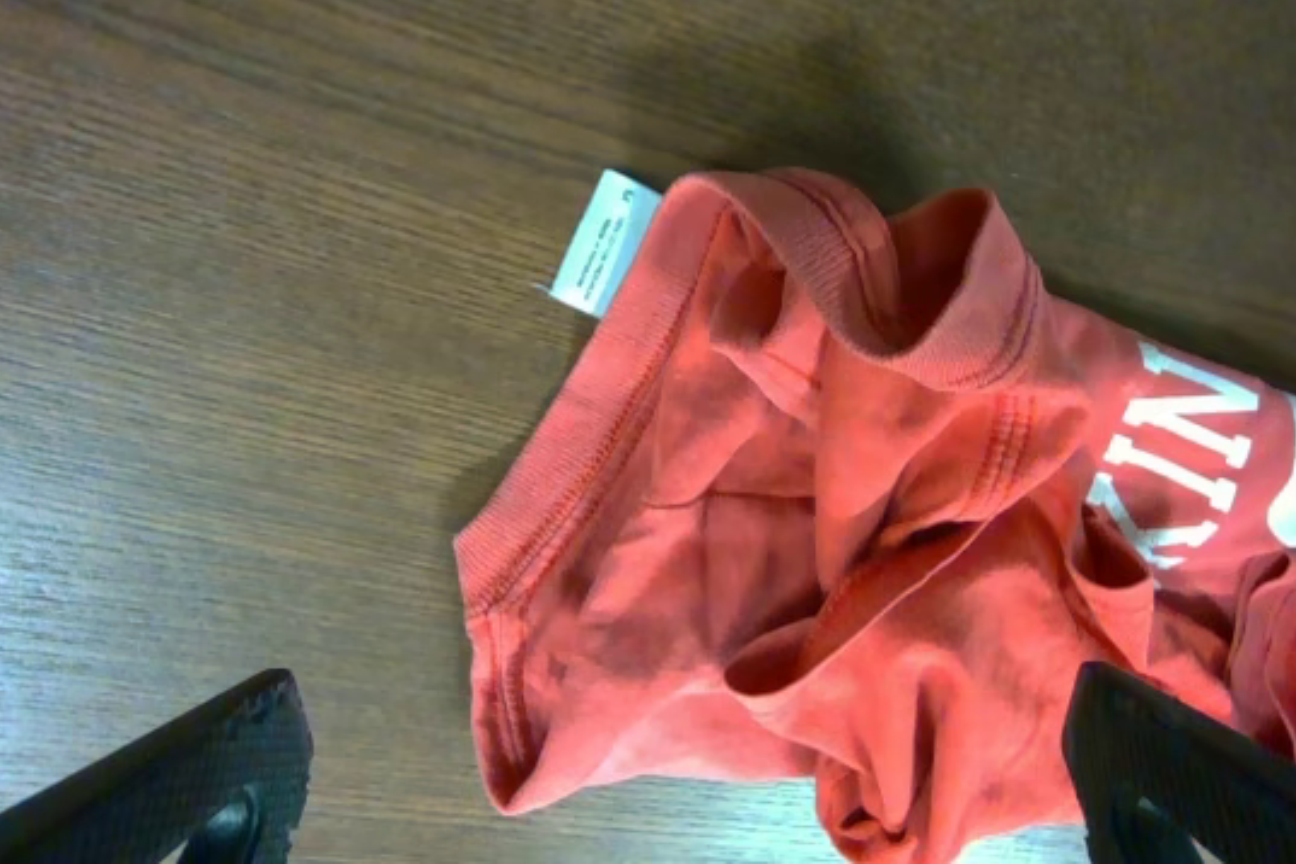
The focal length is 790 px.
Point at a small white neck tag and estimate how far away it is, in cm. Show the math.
Location: (597, 240)
Endpoints: (574, 308), (635, 179)
Apparent span = sqrt((635 - 574)**2 + (308 - 179)**2) = 143 px
Physical span ~ 3.5 cm
Distance = focal length * physical span / apparent span = 790 * 3.5 / 143 = 19.3 cm
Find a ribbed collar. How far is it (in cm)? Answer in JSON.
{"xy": [884, 261], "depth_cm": 16.3}
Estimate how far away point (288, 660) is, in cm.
20.2
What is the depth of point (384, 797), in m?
0.217
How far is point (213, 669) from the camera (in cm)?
19.9
